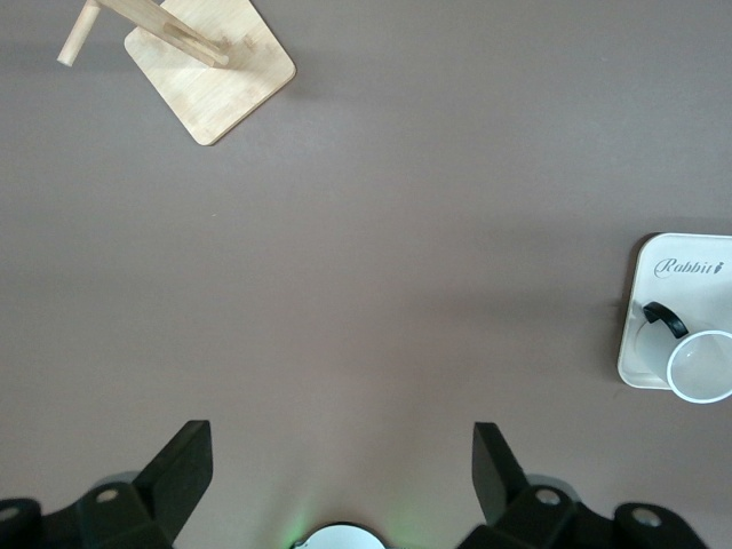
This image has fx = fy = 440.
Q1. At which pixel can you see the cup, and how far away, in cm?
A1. 700,364, 61.0 centimeters

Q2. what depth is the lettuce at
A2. I can't find the lettuce in this picture.

